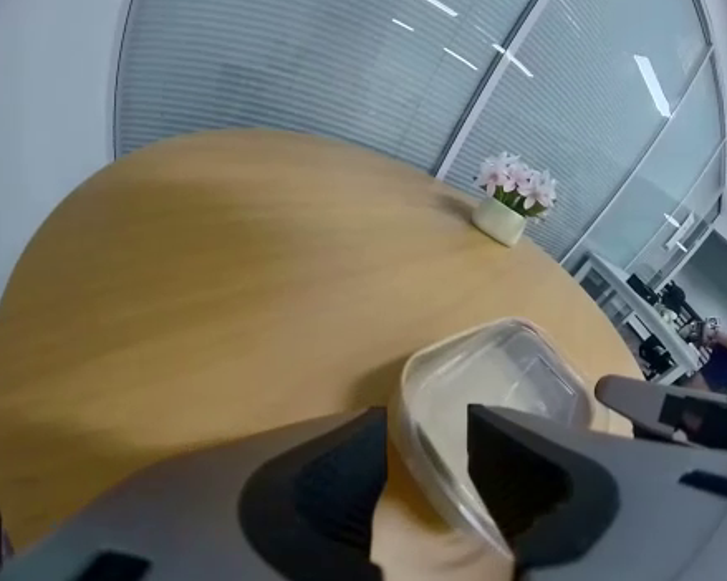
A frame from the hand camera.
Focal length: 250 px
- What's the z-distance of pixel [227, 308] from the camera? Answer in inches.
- About 6.7 inches.
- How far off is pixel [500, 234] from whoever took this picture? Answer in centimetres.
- About 47.9 centimetres.
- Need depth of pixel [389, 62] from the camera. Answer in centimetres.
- About 55.4 centimetres.
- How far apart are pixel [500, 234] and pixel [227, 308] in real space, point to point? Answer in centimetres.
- About 51.4 centimetres.
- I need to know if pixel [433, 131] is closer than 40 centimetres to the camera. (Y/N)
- N.
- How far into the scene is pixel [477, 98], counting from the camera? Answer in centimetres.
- About 61.4 centimetres.
